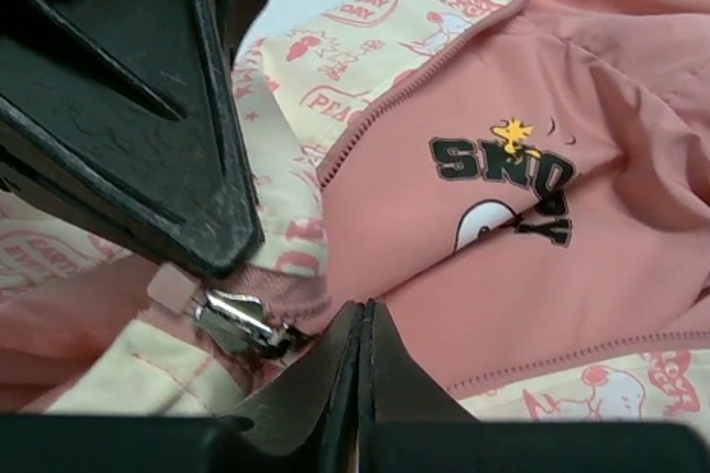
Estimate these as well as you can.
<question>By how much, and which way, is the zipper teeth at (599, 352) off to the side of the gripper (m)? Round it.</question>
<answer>right by 0.10 meters</answer>
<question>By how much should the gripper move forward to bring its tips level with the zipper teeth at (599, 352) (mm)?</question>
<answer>approx. 56 millimeters</answer>
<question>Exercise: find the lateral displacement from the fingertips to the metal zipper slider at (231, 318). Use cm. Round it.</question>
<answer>left by 2 centimeters</answer>
